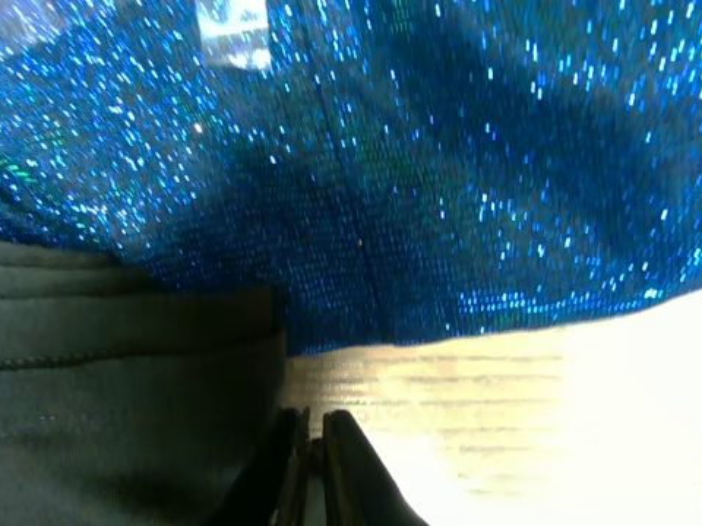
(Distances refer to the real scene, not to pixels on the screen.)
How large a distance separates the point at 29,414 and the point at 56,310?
20mm

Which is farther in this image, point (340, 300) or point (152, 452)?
point (340, 300)

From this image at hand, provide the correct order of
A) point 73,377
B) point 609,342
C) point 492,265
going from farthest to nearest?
point 609,342 > point 492,265 > point 73,377

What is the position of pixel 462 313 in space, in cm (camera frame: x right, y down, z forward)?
(2.6, 1.2, 11.4)

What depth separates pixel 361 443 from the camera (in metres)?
0.076

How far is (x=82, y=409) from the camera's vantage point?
8.7cm

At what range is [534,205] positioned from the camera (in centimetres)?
10.6

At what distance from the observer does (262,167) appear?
10.2cm

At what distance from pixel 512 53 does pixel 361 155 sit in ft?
0.128

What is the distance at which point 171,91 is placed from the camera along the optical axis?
0.329 feet

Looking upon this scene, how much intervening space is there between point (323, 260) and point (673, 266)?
77 millimetres

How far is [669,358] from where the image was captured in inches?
5.87

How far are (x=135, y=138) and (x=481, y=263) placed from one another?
0.264ft

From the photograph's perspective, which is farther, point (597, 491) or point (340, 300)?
point (597, 491)

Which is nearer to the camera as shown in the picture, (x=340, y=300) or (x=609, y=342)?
(x=340, y=300)

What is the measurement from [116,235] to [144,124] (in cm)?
2.5

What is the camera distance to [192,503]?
0.097m

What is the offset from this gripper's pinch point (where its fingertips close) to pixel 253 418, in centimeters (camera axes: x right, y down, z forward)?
(-1.4, 0.0, 1.0)

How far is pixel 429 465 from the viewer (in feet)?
0.508

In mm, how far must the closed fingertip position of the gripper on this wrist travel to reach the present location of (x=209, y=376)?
24

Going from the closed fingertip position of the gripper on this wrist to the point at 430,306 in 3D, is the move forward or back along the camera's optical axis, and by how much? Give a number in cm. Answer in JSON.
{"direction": "forward", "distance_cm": 1.9}

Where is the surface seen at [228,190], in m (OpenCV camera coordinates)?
(-0.027, -0.016, 0.101)

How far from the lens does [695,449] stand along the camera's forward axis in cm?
15.2

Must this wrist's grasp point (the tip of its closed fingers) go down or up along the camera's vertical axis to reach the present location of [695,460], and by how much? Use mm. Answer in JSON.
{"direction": "down", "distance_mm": 26}

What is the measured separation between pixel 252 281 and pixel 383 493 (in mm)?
59

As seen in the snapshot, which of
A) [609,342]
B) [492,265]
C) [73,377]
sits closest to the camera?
[73,377]

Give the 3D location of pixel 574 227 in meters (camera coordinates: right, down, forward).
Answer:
(0.049, -0.008, 0.108)
